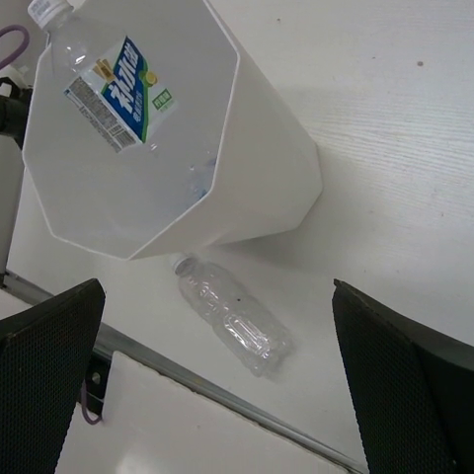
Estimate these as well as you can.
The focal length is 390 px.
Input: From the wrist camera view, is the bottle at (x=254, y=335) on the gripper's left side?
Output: Nope.
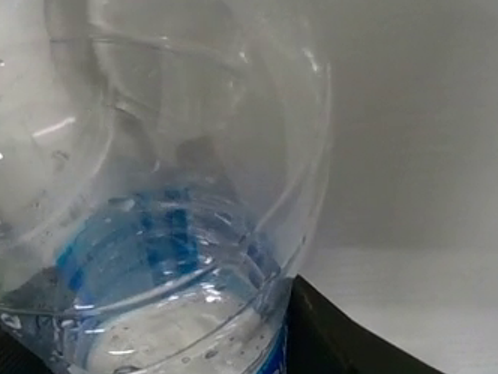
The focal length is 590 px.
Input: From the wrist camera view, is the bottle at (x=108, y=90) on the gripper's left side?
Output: Yep.
